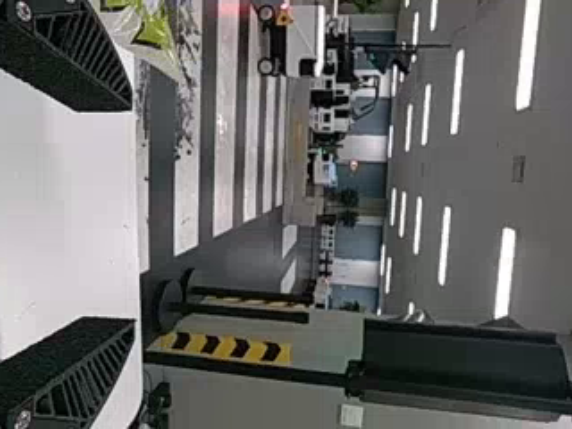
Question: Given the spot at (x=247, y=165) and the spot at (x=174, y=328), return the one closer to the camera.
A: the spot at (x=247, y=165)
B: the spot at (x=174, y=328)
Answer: B

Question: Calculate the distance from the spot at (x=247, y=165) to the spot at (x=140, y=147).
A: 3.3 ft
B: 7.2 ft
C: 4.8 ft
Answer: B

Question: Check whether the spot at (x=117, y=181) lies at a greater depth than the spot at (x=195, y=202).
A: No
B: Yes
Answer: A

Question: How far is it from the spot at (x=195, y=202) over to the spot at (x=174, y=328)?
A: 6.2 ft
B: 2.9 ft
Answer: B

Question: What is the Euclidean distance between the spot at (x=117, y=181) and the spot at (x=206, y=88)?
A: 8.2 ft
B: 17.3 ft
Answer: A

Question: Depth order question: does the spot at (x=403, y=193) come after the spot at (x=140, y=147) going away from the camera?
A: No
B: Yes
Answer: B

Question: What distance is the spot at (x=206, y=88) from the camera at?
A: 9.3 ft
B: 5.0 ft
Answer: A

